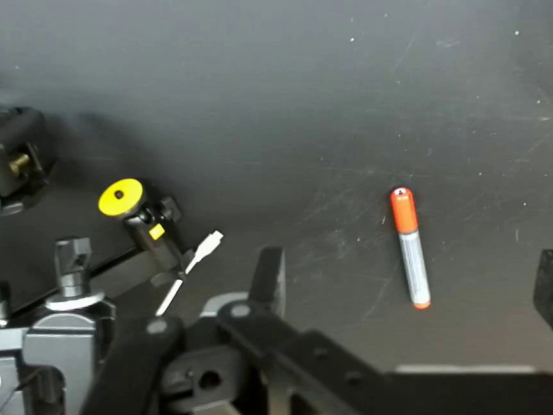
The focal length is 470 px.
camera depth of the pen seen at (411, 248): 40.8 cm.
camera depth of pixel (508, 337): 48.5 cm.
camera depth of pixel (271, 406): 9.8 cm.
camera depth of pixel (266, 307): 12.3 cm.
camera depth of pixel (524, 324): 47.5 cm.
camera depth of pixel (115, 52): 34.7 cm.
